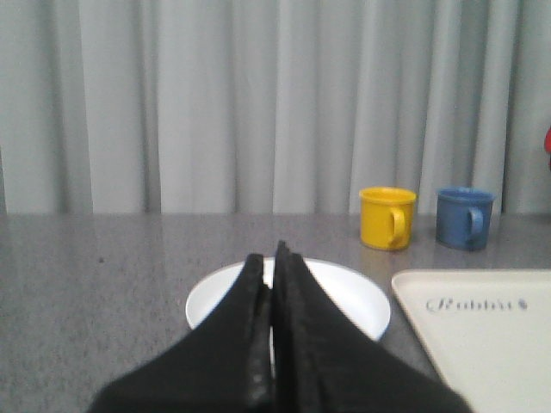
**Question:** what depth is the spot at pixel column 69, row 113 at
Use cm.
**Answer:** I'd estimate 72.1 centimeters.

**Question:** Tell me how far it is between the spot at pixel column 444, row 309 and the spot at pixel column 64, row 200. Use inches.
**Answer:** Around 25.4 inches, point to point.

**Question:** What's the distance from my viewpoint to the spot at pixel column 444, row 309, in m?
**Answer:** Somewhere near 0.405 meters.

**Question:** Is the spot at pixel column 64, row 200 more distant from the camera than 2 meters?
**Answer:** no

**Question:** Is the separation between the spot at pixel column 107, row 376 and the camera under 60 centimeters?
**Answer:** yes

